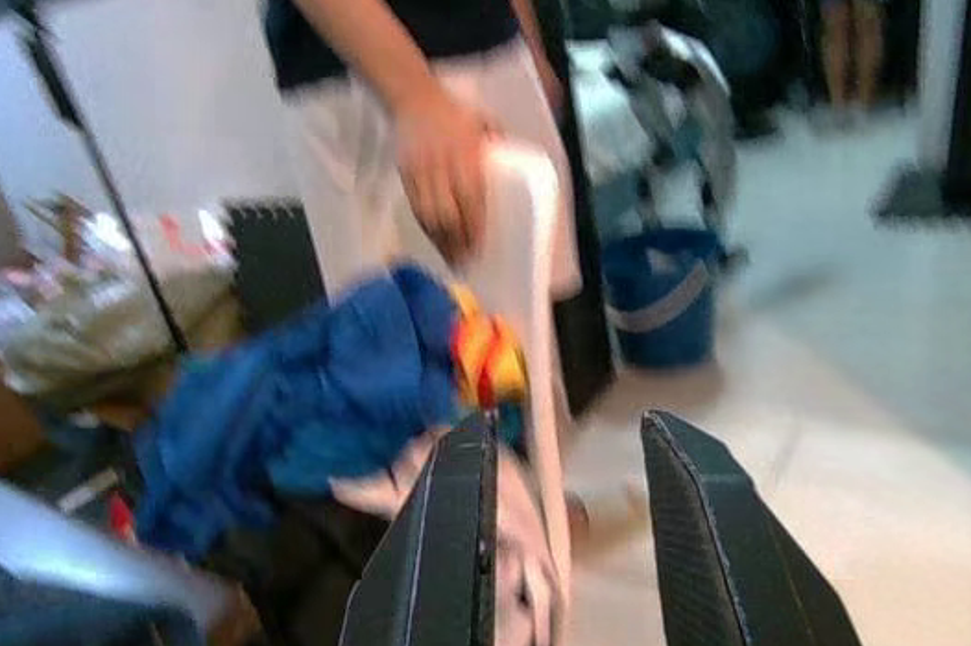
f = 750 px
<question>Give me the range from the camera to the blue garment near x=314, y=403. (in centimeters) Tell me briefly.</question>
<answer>About 50.3 centimetres from the camera.</answer>
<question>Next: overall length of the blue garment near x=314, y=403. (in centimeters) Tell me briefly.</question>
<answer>Probably 22.5 centimetres.</answer>
